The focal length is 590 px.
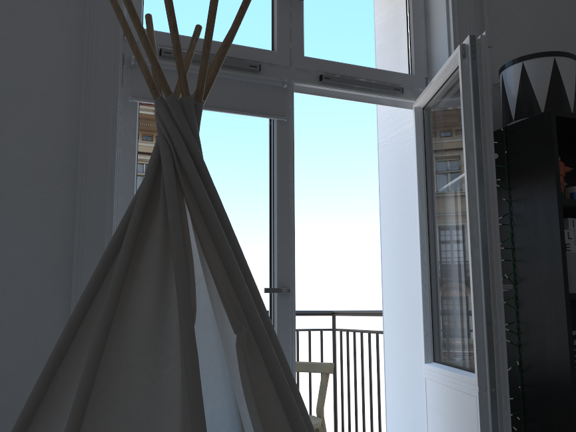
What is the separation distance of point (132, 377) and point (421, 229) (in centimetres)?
154

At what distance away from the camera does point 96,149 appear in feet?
5.68

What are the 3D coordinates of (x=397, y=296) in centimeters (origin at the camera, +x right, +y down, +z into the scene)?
(48, 35, 258)

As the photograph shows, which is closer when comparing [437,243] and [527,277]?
[527,277]

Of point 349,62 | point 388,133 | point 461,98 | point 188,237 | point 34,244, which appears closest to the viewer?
point 188,237

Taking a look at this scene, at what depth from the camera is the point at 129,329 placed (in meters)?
1.02

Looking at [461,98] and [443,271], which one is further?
[443,271]

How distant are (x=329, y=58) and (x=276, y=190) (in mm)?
592

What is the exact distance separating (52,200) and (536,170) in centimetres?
156

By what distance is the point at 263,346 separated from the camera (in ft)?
3.39

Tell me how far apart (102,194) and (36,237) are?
0.22m

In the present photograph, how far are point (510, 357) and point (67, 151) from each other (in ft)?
5.32

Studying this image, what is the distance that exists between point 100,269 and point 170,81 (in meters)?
1.06

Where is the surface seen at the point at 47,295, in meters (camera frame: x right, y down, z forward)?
(-0.68, 0.22, 1.65)

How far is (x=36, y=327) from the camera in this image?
1.63 meters

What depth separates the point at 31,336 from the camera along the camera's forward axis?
1.62 meters

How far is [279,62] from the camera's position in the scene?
220 centimetres

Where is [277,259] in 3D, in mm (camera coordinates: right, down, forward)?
(-38, 155, 2078)

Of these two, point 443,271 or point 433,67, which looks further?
point 433,67

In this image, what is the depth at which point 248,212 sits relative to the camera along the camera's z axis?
6.81 ft

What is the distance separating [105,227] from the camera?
67.1 inches

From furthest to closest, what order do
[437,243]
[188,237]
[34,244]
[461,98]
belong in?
[437,243] → [461,98] → [34,244] → [188,237]

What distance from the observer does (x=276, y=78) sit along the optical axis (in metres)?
2.18
